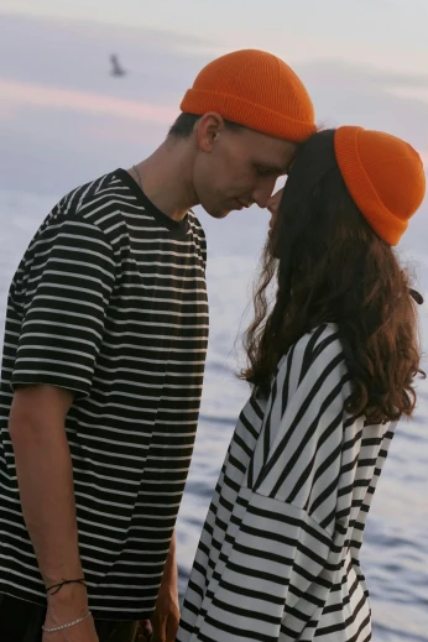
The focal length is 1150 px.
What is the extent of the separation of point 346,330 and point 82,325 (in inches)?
23.2

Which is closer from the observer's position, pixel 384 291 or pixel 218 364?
pixel 384 291

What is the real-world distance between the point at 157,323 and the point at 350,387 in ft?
1.94

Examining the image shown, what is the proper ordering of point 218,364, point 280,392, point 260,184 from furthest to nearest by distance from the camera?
point 218,364 > point 260,184 > point 280,392

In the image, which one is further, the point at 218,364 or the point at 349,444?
the point at 218,364

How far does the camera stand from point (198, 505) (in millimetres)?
10162

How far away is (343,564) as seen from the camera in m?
2.47

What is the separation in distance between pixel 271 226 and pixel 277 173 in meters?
0.24

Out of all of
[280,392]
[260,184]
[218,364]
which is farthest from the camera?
[218,364]

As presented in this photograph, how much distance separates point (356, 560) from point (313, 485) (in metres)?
0.36

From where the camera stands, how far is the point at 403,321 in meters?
2.51

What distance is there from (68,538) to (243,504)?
0.43m

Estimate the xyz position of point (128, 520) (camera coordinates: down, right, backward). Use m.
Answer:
(0.48, -0.21, -2.76)

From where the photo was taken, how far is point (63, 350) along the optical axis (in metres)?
2.54

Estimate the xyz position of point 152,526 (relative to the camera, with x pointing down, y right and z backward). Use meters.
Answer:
(0.51, -0.15, -2.87)

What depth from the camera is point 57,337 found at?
254cm

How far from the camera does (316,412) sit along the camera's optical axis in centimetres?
232

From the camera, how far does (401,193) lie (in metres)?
2.48

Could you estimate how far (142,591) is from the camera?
2894 mm

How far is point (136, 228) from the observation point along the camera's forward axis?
2.70 meters

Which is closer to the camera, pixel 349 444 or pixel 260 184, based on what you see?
pixel 349 444

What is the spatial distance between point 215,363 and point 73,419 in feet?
59.5

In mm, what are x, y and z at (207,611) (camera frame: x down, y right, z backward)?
(597, -14, -2370)
